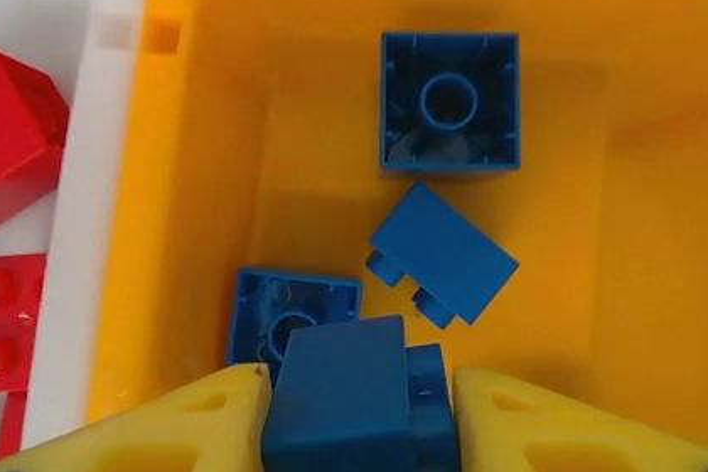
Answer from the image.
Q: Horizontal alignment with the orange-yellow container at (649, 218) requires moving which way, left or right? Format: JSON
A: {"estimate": "right"}
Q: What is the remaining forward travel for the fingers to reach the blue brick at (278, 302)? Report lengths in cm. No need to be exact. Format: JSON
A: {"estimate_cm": 7}
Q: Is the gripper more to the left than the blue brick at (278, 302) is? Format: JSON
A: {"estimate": false}
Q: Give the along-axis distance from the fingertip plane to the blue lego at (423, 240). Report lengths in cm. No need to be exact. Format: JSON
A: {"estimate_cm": 6}
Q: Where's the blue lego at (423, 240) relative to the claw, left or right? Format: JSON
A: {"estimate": "right"}
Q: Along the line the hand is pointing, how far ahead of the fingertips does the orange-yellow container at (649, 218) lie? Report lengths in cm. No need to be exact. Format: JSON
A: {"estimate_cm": 7}
